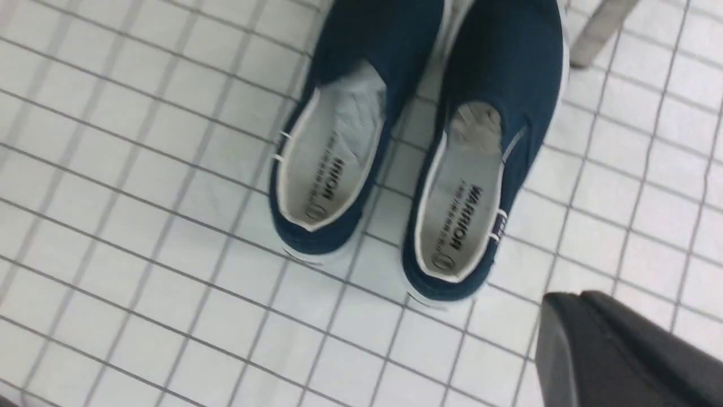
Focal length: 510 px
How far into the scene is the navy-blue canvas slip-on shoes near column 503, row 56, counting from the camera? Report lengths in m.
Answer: 0.351
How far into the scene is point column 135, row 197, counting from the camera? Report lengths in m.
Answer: 0.412
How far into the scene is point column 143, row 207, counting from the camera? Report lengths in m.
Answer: 0.410
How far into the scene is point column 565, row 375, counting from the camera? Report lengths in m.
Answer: 0.101
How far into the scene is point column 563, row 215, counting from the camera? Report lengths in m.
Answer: 0.399
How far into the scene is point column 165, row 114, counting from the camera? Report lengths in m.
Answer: 0.426
